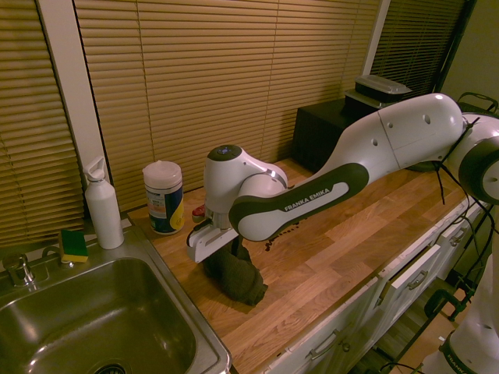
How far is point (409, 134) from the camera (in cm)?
48.5
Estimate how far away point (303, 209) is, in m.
0.539
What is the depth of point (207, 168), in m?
0.624
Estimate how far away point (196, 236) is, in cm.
67.9
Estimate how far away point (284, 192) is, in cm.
54.5
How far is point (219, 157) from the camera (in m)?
0.611
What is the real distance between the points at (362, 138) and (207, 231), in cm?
37.6
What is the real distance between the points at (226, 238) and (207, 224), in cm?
8.5
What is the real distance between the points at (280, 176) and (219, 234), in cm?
20.7
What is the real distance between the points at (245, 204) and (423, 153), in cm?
30.3
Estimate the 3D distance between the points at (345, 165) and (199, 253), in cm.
37.7
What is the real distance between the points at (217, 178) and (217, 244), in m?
0.194
